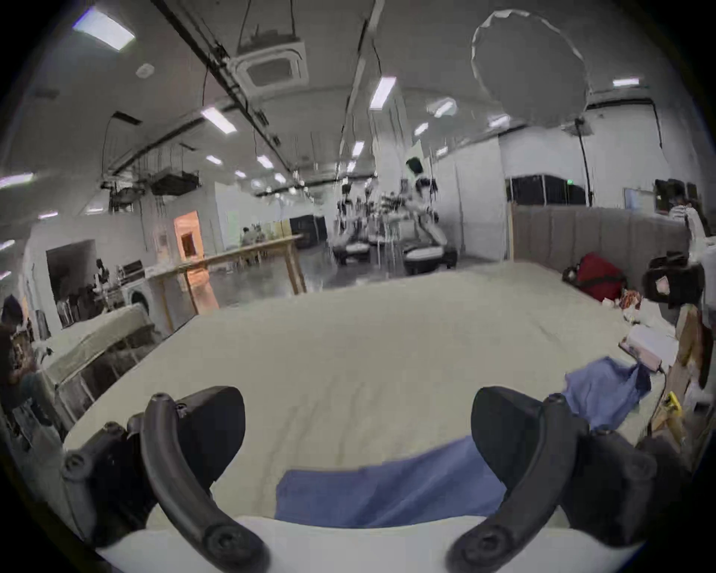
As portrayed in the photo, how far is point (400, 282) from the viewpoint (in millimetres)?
1069

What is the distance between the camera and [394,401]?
0.35 m

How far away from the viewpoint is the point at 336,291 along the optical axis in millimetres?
1076

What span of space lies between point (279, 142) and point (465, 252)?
8.25 m

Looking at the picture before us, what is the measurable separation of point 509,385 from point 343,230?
12.545 feet

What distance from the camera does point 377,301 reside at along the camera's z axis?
863 millimetres

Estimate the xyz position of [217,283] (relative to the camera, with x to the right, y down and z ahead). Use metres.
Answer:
(-3.704, -0.095, 4.785)

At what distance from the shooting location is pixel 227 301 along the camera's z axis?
120.09 inches

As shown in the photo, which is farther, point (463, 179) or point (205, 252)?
point (205, 252)

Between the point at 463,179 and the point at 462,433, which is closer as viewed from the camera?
the point at 462,433

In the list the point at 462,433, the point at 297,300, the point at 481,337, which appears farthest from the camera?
the point at 297,300

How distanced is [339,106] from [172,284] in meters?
6.95

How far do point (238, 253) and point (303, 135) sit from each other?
780.5 centimetres

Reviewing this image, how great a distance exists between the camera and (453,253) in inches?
97.81

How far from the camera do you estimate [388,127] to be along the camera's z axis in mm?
4886

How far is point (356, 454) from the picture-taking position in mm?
255

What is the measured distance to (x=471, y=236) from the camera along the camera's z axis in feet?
9.89

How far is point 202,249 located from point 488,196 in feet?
25.46

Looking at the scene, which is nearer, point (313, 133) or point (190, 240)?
point (190, 240)

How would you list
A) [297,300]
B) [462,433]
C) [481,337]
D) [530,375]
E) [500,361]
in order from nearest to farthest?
[462,433] → [530,375] → [500,361] → [481,337] → [297,300]

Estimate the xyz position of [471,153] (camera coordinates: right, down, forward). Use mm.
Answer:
(1670, -1975, 2435)

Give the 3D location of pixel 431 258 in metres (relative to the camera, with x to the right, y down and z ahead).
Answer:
(0.882, -0.351, 2.453)

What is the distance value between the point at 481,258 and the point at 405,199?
5.269 ft
